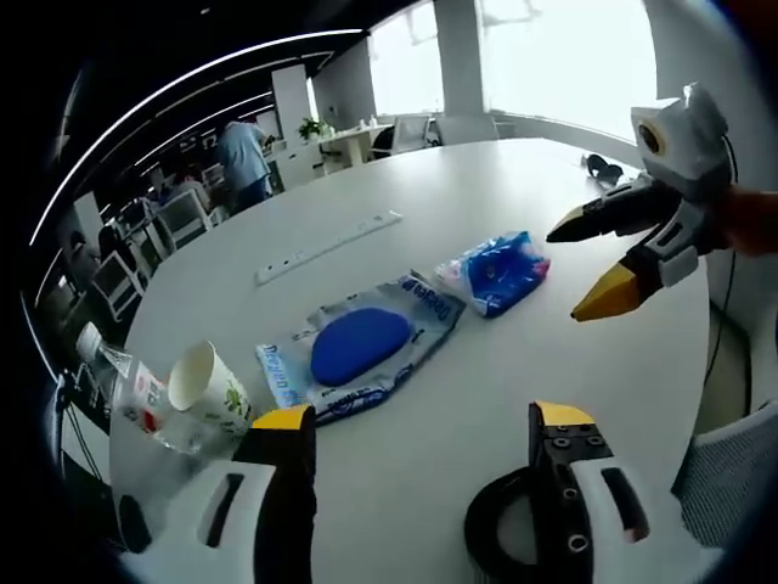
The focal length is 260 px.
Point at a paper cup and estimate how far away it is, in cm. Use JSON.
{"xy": [201, 365], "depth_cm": 17.4}
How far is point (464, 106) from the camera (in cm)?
220.9
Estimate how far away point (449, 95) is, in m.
2.268
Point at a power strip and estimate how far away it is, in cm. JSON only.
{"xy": [390, 218], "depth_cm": 48.9}
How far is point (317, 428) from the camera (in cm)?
19.9
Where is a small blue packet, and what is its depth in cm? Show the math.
Location: (501, 270)
Endpoints: (477, 247), (517, 301)
Apparent size = sqrt((517 - 477)^2 + (301 - 247)^2) = 67 px
Actual size ≈ 8.0 cm
Depth = focal length * actual size / apparent size = 260 * 8.0 / 67 = 31.0 cm
